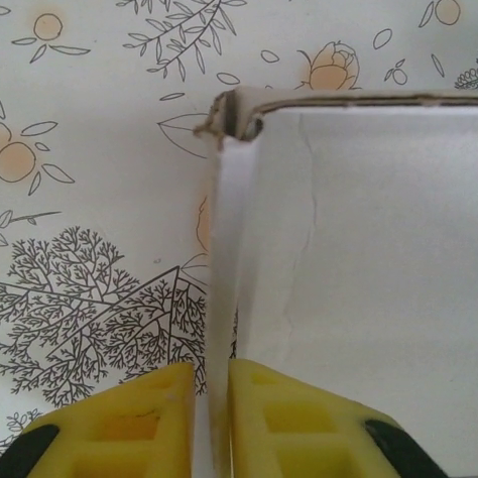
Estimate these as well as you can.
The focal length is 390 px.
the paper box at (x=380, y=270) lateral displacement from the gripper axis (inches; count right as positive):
+2.0
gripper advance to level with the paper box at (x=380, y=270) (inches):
1.2
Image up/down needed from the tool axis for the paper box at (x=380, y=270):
up
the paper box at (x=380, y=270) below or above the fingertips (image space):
above
